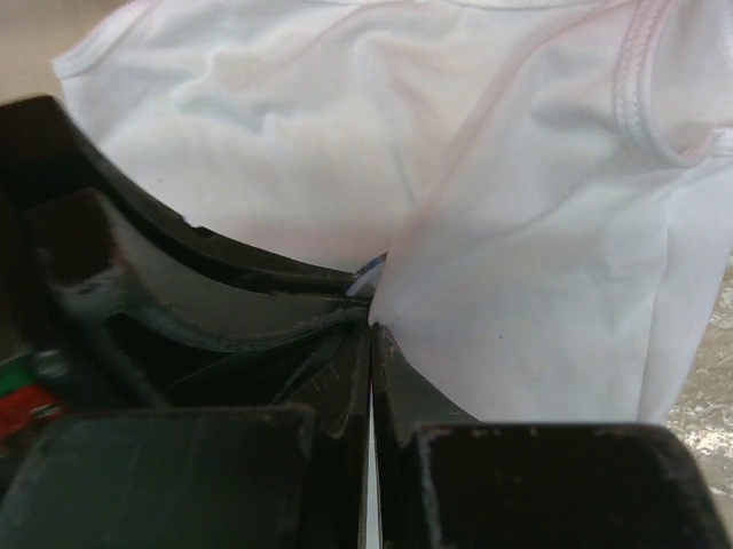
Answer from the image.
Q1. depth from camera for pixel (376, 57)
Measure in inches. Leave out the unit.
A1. 6.8

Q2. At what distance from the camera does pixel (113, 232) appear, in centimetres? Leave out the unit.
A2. 6.2

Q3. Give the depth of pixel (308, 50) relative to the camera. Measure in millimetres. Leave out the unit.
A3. 178

